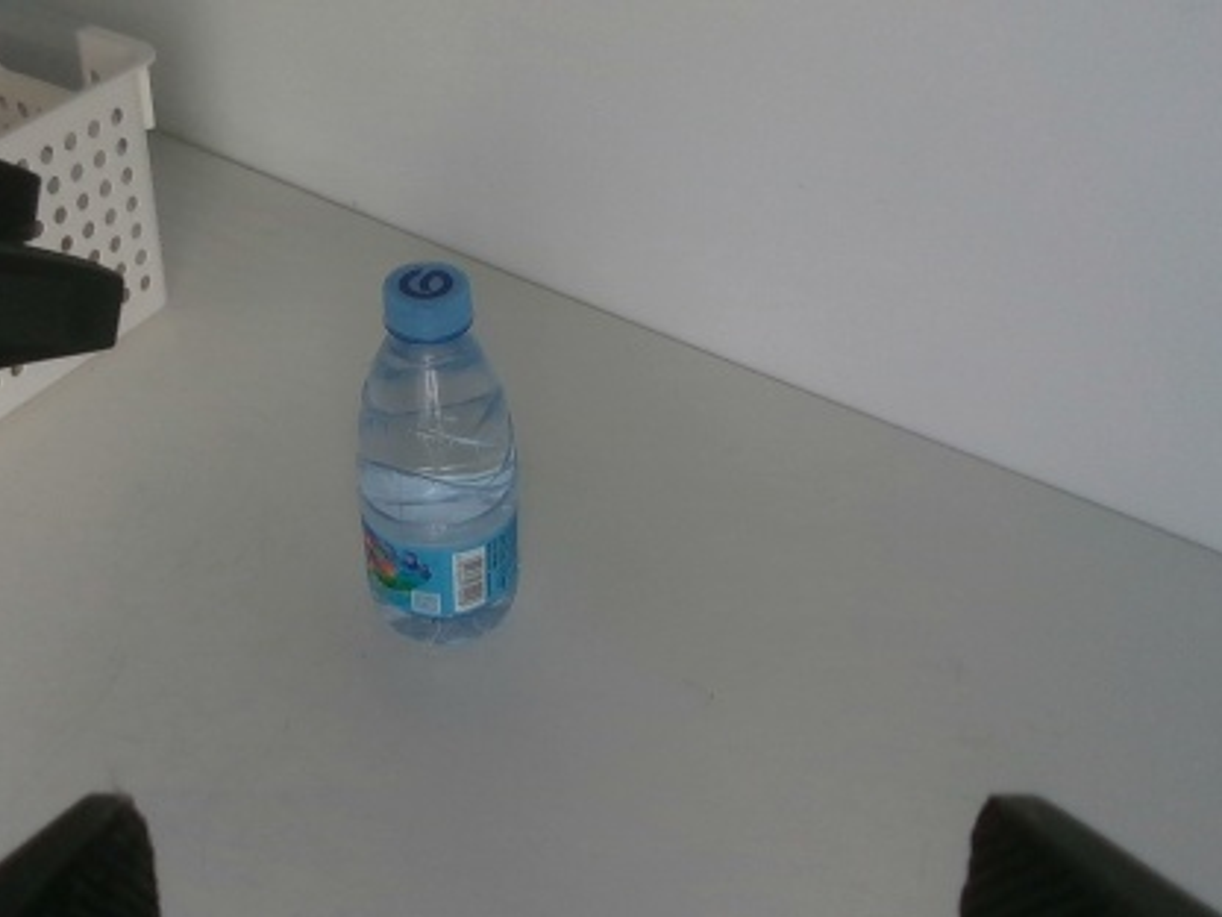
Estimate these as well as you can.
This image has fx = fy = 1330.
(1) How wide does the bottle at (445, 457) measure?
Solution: 6 centimetres
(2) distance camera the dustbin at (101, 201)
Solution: 67 centimetres
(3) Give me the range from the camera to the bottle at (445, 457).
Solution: 48 centimetres
